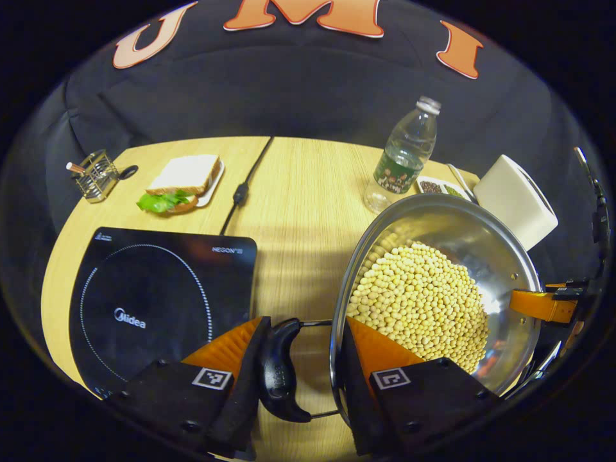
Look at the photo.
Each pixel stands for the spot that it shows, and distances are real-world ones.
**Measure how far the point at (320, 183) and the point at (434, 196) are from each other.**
7.8 in

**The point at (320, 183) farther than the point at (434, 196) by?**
6.6 in

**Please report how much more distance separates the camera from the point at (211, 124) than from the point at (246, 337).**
12.3 in

